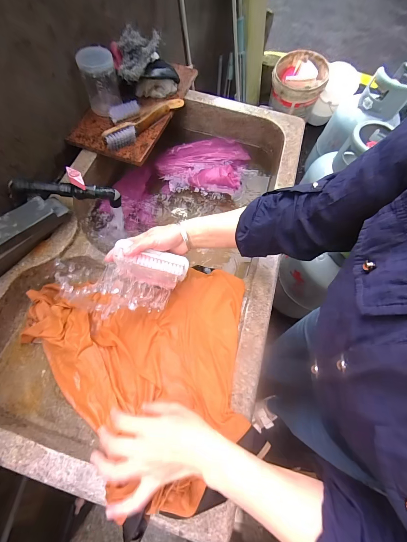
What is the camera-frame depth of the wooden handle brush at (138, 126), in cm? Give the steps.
Opposite edges: (105, 144), (184, 104)
Real span parallel to the image plane ≈ 22.8 cm
Apparent span = √((184 - 105)² + (144 - 104)²) = 89 px
Focal length ≈ 250 px
Distance = focal length × real span / apparent span = 250 × 22.8 / 89 = 64.0 cm
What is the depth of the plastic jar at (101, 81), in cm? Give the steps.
Opposite edges: (84, 47), (108, 117)
Real span parallel to the image plane ≈ 18.6 cm
Apparent span = √((108 - 84)² + (117 - 47)²) = 74 px
Distance = focal length × real span / apparent span = 250 × 18.6 / 74 = 62.8 cm
